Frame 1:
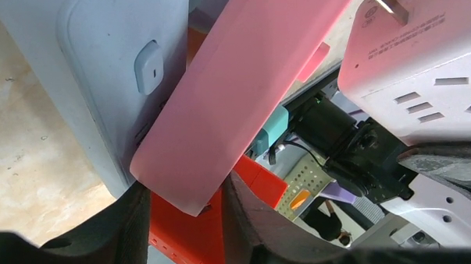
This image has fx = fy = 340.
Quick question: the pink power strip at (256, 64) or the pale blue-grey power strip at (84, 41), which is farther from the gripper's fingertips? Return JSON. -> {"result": "pale blue-grey power strip"}
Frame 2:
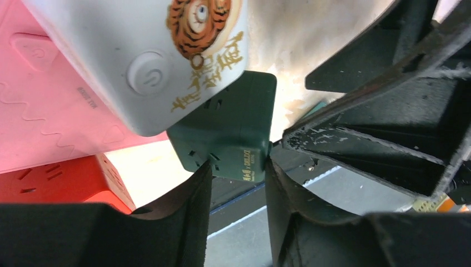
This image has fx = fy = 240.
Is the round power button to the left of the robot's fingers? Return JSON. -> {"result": true}
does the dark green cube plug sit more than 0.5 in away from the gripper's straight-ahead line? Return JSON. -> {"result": true}
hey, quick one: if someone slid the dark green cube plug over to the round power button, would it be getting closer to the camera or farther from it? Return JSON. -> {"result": "closer"}
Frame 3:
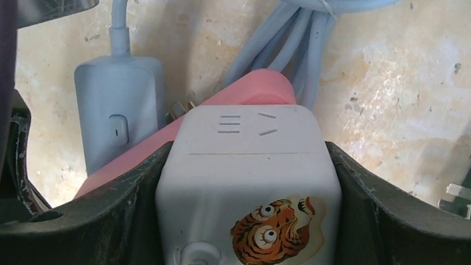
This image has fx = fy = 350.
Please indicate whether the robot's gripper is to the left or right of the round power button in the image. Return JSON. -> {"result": "right"}
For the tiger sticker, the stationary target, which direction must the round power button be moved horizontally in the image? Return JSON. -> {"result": "right"}
